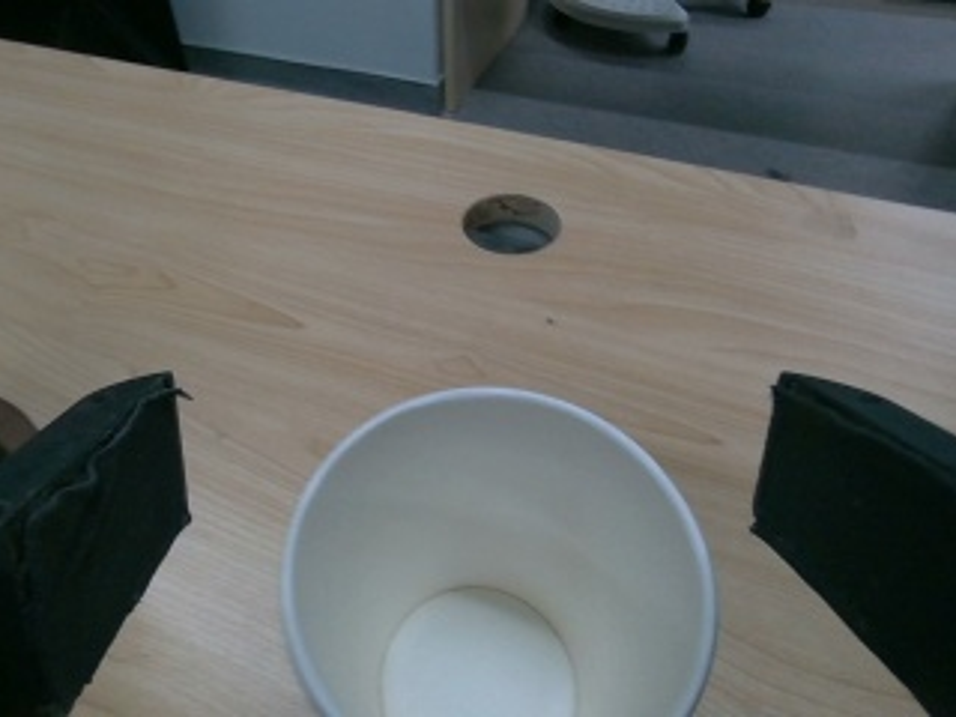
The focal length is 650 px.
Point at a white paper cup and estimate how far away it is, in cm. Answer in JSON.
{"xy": [413, 581], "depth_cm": 18.4}
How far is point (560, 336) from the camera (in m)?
0.280
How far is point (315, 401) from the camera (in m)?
0.261
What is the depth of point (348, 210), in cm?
34.5
